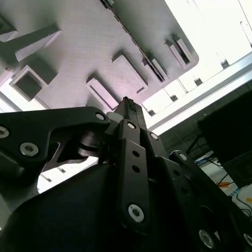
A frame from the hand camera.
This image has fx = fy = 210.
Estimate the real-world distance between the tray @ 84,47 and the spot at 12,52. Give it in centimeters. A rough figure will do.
13 cm.
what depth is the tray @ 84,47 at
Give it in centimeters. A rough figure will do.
26 cm.
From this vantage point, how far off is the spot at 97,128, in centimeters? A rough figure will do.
11 cm.
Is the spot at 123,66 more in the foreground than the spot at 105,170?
Nope.
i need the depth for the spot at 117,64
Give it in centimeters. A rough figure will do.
26 cm.
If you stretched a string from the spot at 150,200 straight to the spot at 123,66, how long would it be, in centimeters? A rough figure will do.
22 cm.
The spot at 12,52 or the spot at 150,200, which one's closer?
The spot at 150,200.
